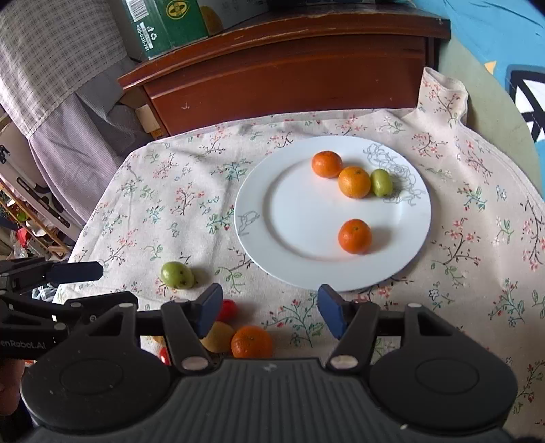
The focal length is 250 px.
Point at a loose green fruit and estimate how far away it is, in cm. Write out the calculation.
Location: (177, 274)
Edge pixels: (177, 289), (178, 261)
Size in the image = √((178 - 177)² + (289 - 261)²) = 28 px
Physical size ≈ 2.7 cm
Depth = focal length · physical size / size in the image = 250 · 2.7 / 28 = 24.1 cm
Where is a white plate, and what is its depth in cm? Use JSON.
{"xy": [306, 258], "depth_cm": 22.4}
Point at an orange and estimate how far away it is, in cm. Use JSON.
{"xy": [251, 341], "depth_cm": 17.3}
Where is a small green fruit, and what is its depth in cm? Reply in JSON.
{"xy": [381, 183], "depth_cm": 23.3}
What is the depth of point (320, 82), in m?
0.31
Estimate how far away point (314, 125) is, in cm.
34.8
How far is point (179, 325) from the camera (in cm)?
7.5
